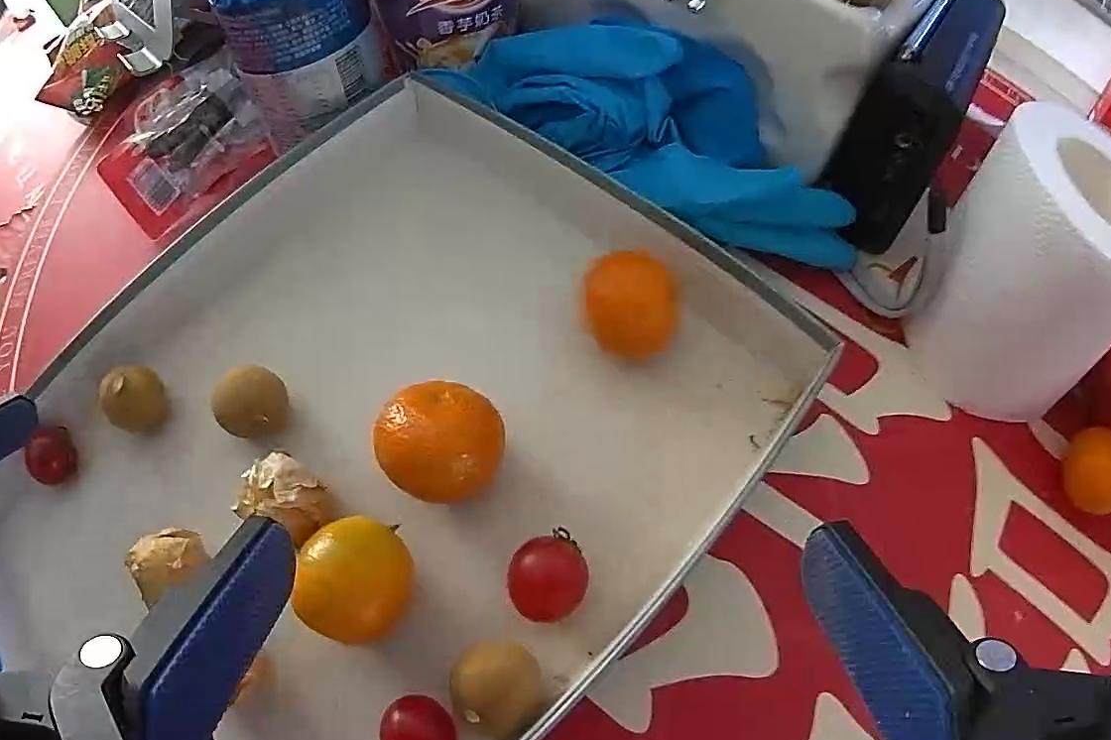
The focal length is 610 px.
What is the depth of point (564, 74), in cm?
22.8
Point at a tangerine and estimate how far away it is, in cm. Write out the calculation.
Location: (436, 435)
Opposite edges: (381, 412), (496, 469)
Size in pixels = √((496 − 381)² + (469 − 412)²) = 128 px
True size ≈ 3.7 cm
Distance from the camera = focal length × true size / size in pixels = 610 × 3.7 / 128 = 17.6 cm
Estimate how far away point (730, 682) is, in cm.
15.9
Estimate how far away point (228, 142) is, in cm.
26.9
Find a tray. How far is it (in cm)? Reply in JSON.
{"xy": [426, 238], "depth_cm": 23.9}
